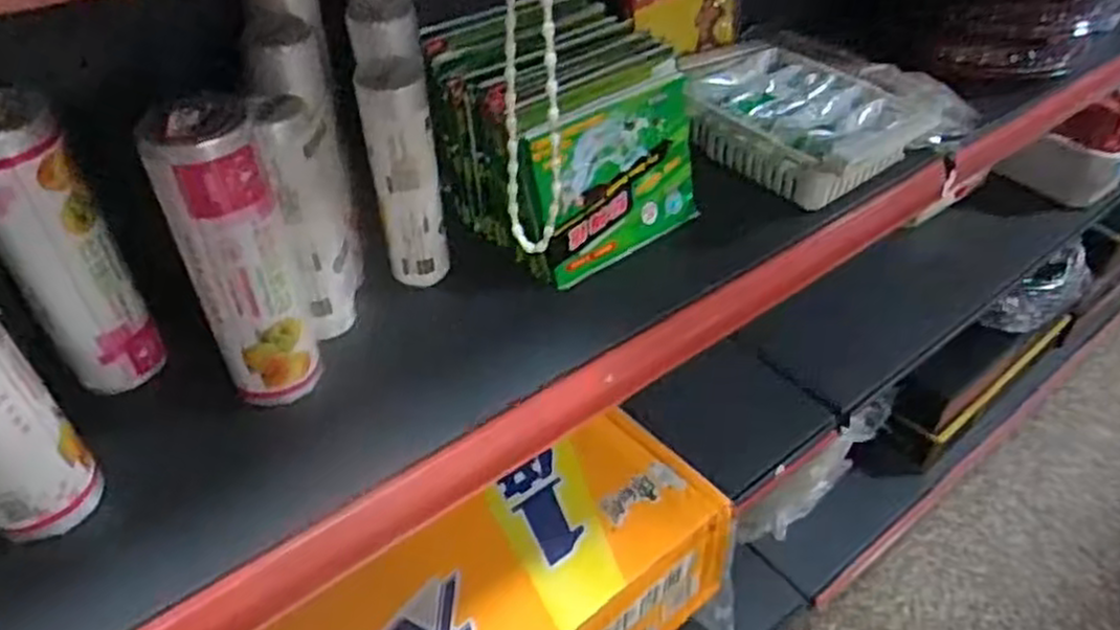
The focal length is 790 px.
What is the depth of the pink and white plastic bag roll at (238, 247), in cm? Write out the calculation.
Opposite edges: (182, 97), (289, 404)
Real span ≈ 19.7 cm
Apparent span = √((289 - 182)² + (404 - 97)²) = 325 px
Depth = focal length · real span / apparent span = 790 · 19.7 / 325 = 47.9 cm
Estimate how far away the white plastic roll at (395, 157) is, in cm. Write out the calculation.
Opposite edges: (387, 57), (421, 287)
Real span ≈ 16.9 cm
Apparent span = √((421 - 387)² + (287 - 57)²) = 232 px
Depth = focal length · real span / apparent span = 790 · 16.9 / 232 = 57.5 cm
